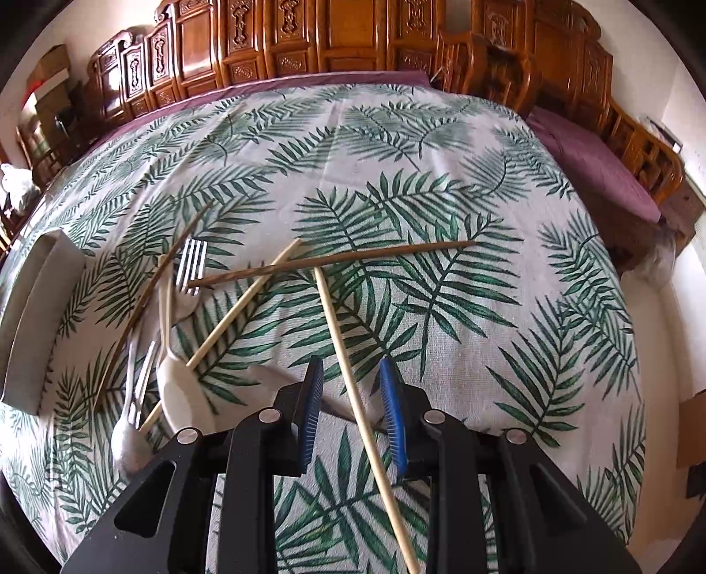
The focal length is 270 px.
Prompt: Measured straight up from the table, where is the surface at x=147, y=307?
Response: Around 0.0 cm.

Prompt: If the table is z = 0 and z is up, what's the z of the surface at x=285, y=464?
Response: Around 6.5 cm.

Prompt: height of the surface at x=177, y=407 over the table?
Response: Around 1.5 cm.

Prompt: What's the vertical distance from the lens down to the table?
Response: Around 14.5 cm.

